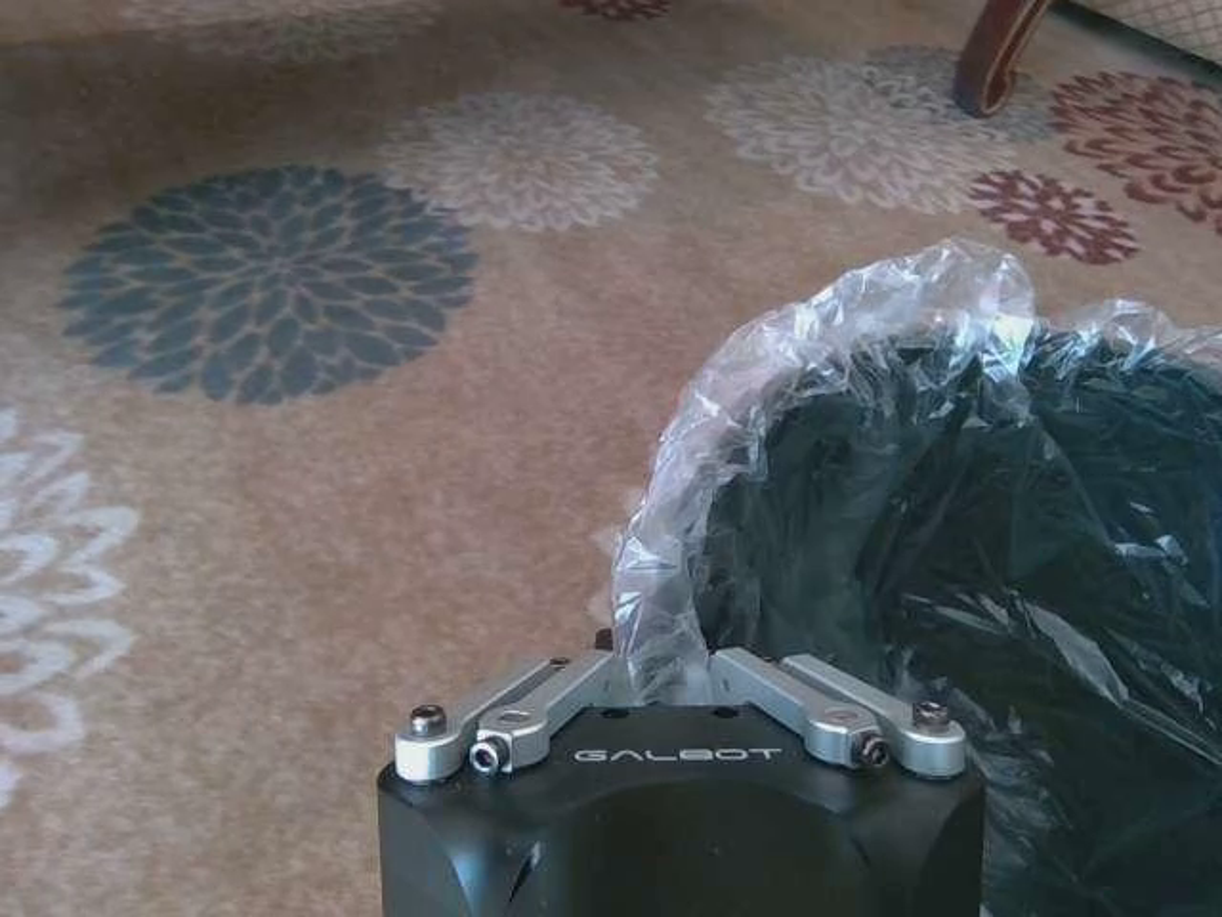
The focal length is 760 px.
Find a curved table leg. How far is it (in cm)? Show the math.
Location: (1003, 29)
Edges: (968, 38), (1017, 60)
Size in the image = √((1017 − 968)² + (60 − 38)²) = 54 px
Physical size ≈ 7.9 cm
Depth = focal length × physical size ÷ size in the image = 760 × 7.9 ÷ 54 = 111.2 cm
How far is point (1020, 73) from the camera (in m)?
1.275
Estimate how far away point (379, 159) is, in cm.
88.0
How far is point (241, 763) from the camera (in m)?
0.444
